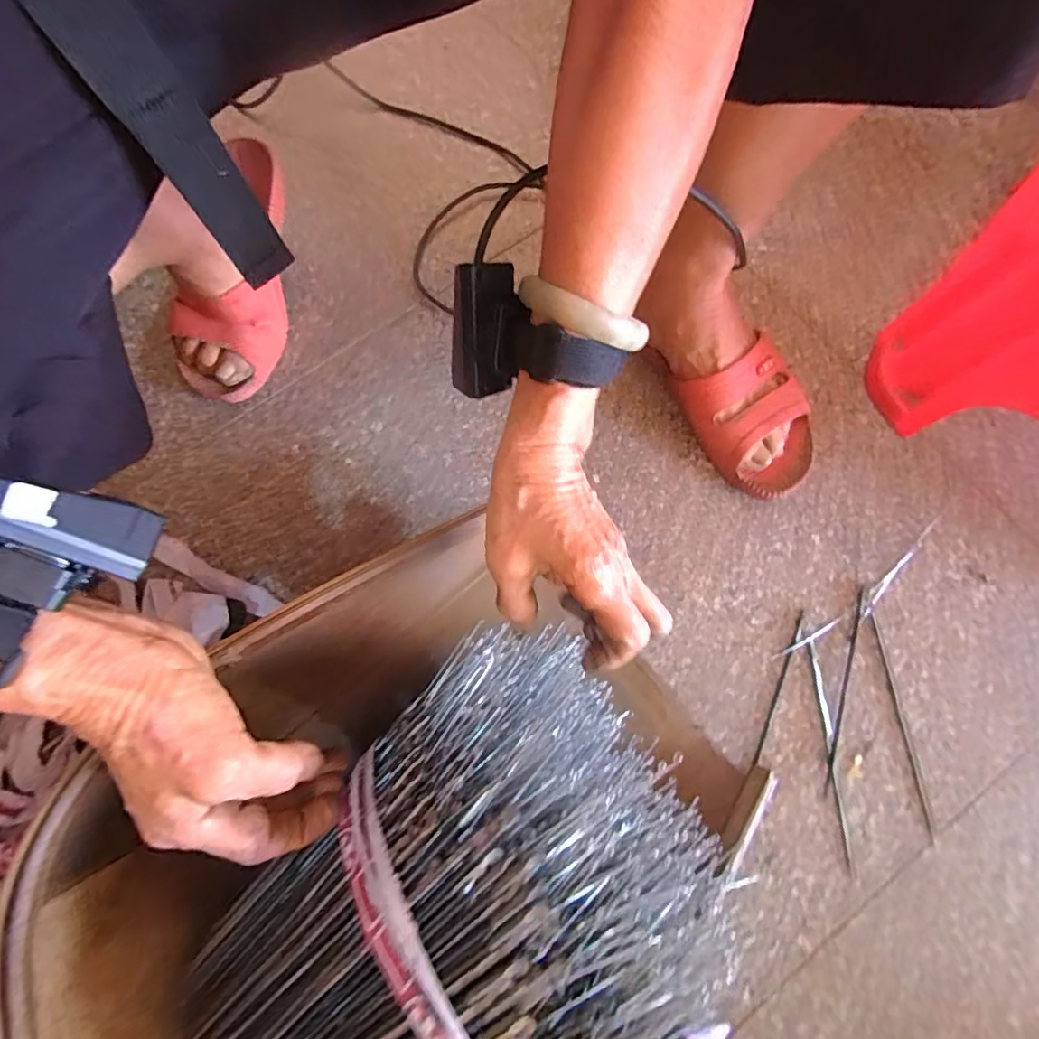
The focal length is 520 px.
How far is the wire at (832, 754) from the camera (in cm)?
39.5
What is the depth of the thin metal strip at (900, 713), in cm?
39.6
